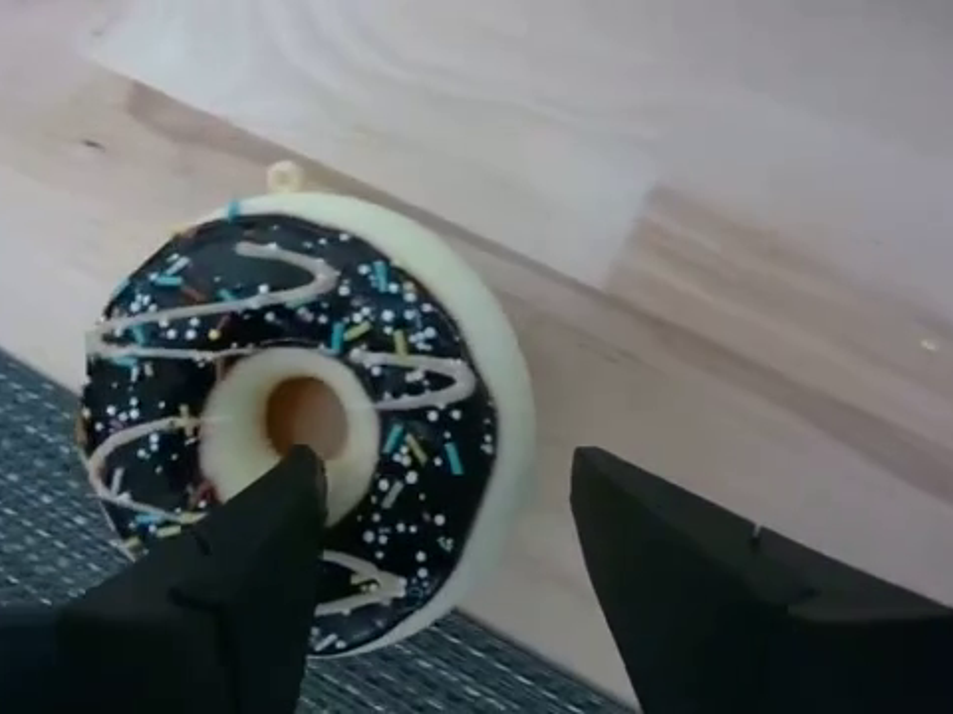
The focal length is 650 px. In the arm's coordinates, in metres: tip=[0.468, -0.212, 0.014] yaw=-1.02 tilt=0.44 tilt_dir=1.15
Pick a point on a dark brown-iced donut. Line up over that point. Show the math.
Dark brown-iced donut: at (417, 429)
Going straight down, the gripper lands at: (455, 471)
Error right in the picture ≈ -0.003 m
Error up in the picture ≈ 0.008 m
Picture right, in the arm's axes = (cos(yaw), sin(yaw)) = (cos(-1.02), sin(-1.02)) = (0.523, -0.852)
Picture up, in the arm's axes = (-sin(yaw), cos(yaw)) = (0.852, 0.523)
Move = error right × picture right + error up × picture up = -0.003 × (0.523, -0.852) + 0.008 × (0.852, 0.523) = (0.005, 0.007) m
New position = tip + move = (0.468, -0.212) + (0.005, 0.007) = (0.473, -0.205) m
Distance to move = √(0.005² + 0.007²) = 0.009 m
Lined up already (within 0.02 m)? 0.009 < 0.02, so yes
